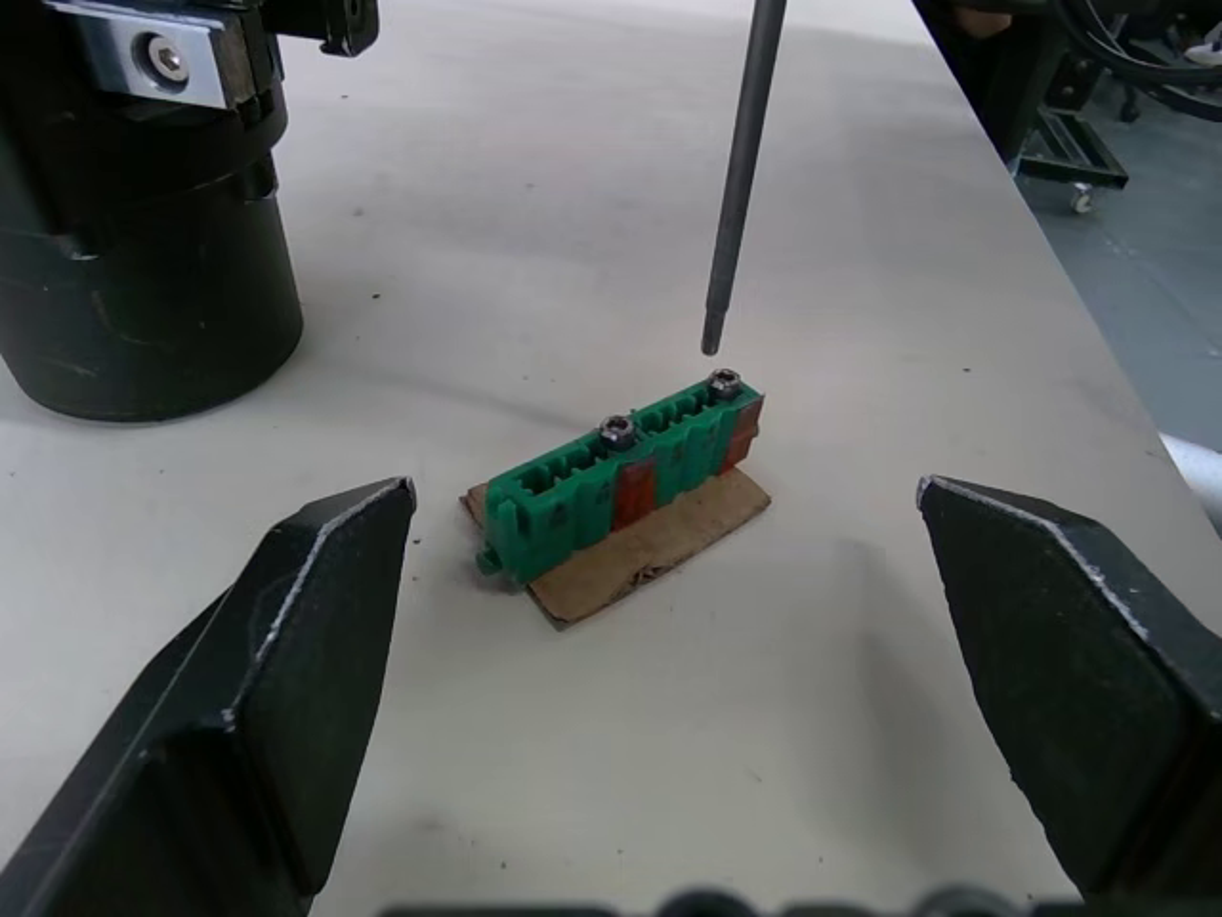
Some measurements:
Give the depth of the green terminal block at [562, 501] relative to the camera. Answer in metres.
0.100 m

